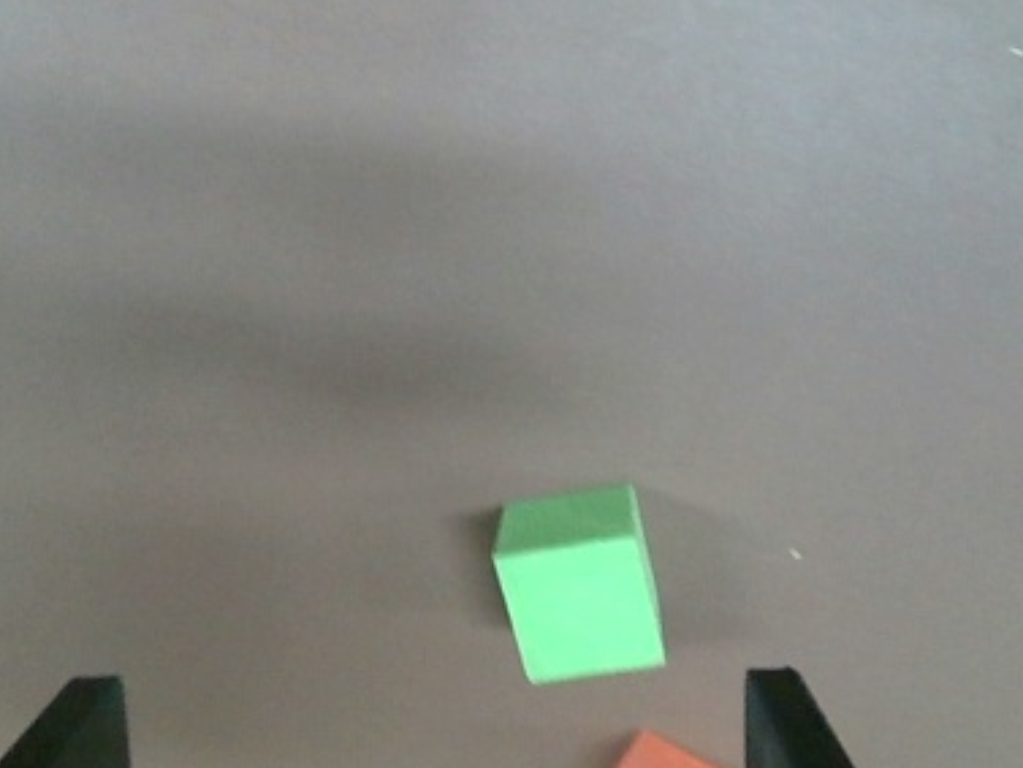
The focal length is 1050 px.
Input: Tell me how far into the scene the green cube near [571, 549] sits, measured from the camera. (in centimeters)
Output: Approx. 43.4cm.
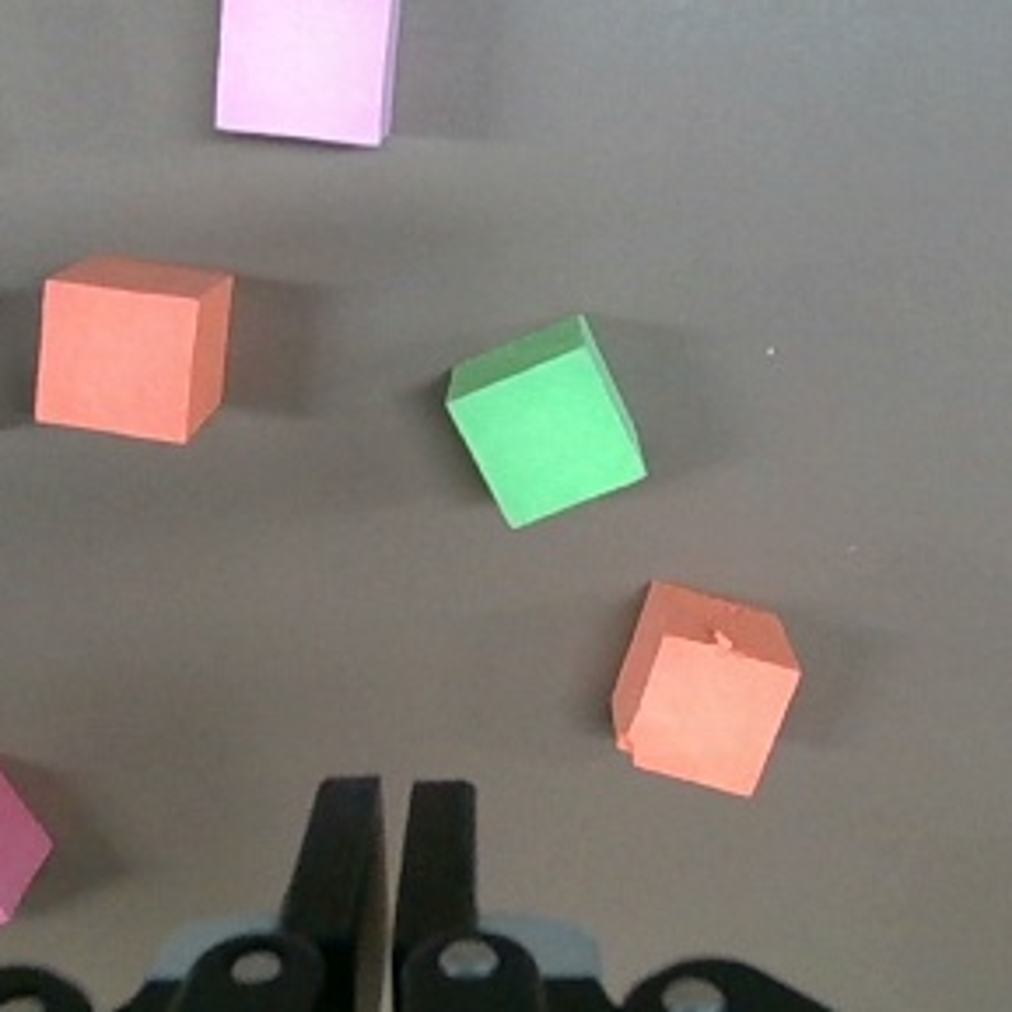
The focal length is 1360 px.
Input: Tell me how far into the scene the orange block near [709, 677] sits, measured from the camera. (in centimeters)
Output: Approx. 55.9cm.
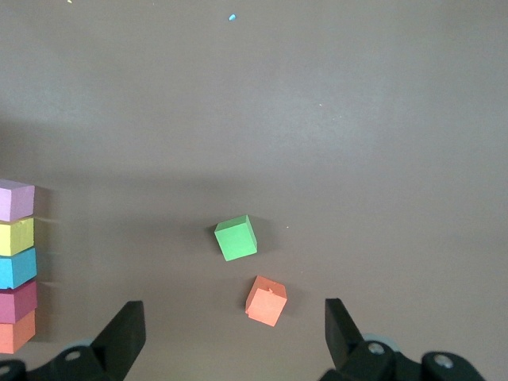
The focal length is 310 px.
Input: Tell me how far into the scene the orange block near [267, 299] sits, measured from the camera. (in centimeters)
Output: Approx. 56.7cm.
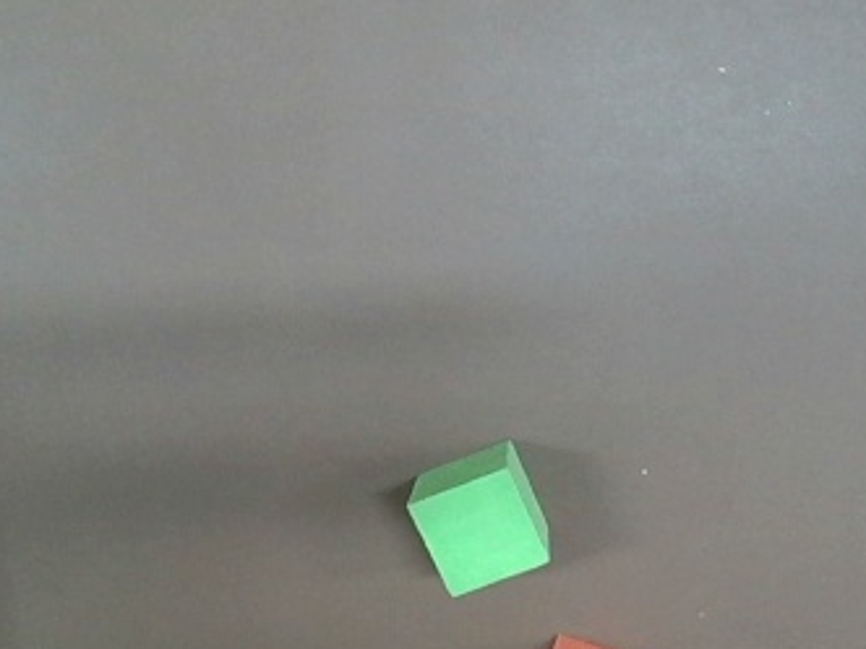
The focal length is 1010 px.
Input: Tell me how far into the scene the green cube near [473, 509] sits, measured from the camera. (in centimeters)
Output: Approx. 55.4cm.
